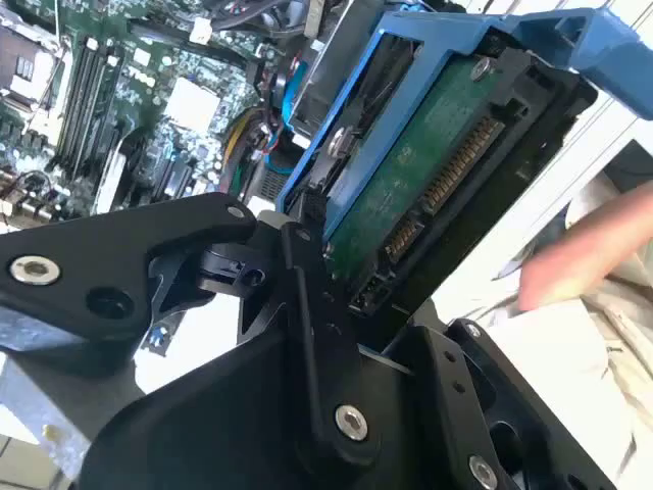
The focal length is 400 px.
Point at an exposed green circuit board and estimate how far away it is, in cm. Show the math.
Position in the image: (422, 147)
Opposite edges: (339, 275), (470, 80)
Size in pixels = √((470 - 339)² + (275 - 80)²) = 235 px
Physical size ≈ 6.7 cm
Depth = focal length · physical size / size in pixels = 400 · 6.7 / 235 = 11.4 cm
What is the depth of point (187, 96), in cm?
40.5
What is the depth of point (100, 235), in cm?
7.6
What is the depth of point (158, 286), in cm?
9.4
